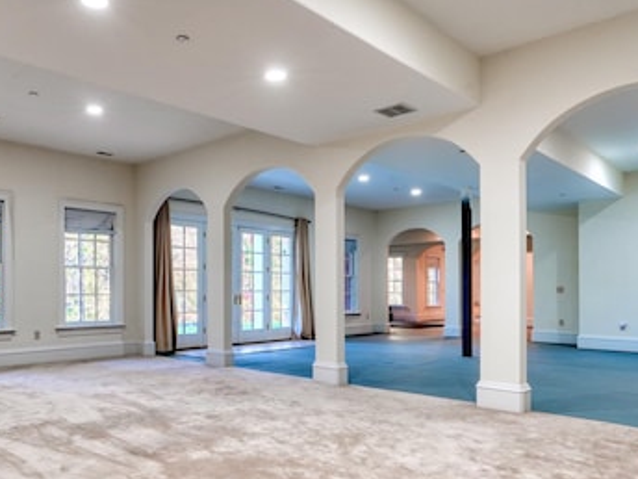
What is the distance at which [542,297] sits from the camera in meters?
11.8

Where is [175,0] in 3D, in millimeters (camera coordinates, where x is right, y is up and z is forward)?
(-840, 1355, 3087)

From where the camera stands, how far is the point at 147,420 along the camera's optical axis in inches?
160

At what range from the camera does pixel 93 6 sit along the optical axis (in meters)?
3.11

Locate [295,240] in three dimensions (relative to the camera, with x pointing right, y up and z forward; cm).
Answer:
(-57, -5, 1182)

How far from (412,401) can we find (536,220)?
26.4 ft

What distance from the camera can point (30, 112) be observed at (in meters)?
5.83

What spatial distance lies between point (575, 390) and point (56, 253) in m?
6.86

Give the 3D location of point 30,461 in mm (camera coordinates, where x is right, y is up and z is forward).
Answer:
(-1780, -1368, 2964)

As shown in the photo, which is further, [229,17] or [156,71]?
[156,71]

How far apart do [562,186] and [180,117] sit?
240 inches

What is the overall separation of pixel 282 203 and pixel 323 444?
8.32 m

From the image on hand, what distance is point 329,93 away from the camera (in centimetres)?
465

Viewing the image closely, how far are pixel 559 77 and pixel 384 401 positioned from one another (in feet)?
10.3

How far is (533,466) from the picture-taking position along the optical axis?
3284 mm

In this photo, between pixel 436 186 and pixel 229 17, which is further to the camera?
pixel 436 186

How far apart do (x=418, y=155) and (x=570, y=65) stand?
293cm

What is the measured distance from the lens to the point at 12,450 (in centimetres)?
316

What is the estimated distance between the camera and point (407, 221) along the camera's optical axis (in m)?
13.4

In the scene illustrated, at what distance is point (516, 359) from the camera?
4.80 meters

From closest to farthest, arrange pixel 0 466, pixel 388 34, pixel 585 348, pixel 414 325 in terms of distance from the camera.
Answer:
1. pixel 0 466
2. pixel 388 34
3. pixel 585 348
4. pixel 414 325

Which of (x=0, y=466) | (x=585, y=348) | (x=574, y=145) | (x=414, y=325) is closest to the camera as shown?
(x=0, y=466)

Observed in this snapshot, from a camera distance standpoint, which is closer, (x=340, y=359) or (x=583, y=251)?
(x=340, y=359)
